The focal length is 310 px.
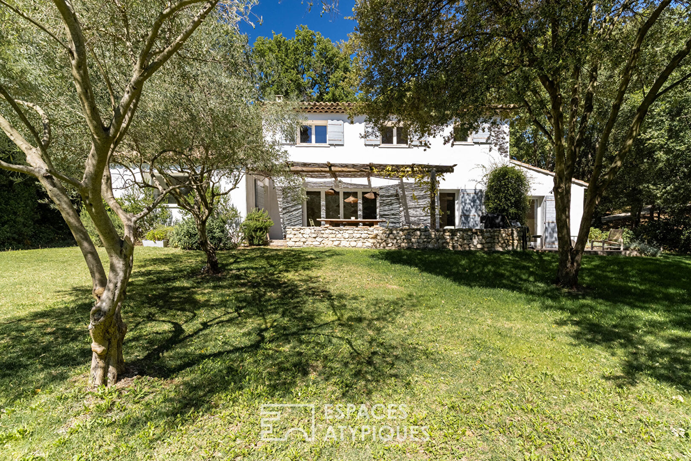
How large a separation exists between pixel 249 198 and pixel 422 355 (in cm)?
1171

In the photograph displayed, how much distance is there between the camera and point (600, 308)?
6.25 m

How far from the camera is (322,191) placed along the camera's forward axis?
1551 centimetres

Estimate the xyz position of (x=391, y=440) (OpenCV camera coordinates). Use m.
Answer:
(0.43, 1.95, 2.84)

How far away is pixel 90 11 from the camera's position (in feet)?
12.8

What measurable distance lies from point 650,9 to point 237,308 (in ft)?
35.7

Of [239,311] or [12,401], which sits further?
[239,311]

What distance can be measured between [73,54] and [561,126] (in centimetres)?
882

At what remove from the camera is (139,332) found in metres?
4.80

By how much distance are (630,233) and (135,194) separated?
24.1 metres

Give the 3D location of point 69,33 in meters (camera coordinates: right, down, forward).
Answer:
(-2.25, -1.61, 2.50)

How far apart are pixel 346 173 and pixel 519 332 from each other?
422 inches

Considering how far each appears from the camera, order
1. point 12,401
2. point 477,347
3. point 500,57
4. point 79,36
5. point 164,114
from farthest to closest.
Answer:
point 500,57 → point 164,114 → point 477,347 → point 12,401 → point 79,36

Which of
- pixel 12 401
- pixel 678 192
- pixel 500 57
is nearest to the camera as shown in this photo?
pixel 12 401

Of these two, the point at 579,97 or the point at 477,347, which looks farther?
the point at 579,97

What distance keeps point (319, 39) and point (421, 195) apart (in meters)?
19.9

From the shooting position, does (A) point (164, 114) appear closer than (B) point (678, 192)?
Yes

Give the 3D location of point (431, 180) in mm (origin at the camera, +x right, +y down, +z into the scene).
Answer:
(3786, -2197, 13438)

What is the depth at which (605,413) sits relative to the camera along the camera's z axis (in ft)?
10.6

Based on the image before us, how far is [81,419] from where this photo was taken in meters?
2.94

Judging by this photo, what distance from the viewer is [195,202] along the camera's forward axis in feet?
26.6

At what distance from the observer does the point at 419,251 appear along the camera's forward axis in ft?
39.0

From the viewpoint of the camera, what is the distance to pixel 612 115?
21.7 feet
